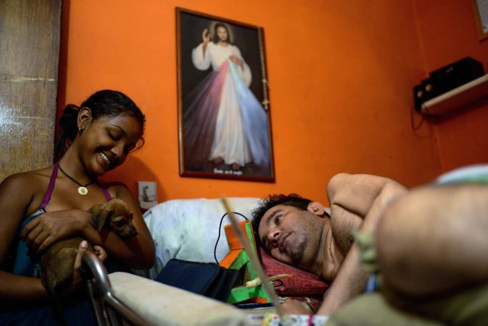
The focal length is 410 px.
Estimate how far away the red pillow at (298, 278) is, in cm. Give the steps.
Opposite edges: (260, 252), (329, 286)
True size: about 27.8 cm
Apparent size = sqrt((329 - 260)^2 + (286 - 252)^2) = 77 px
Distance from the camera = focal length * true size / apparent size = 410 * 27.8 / 77 = 148.0 cm
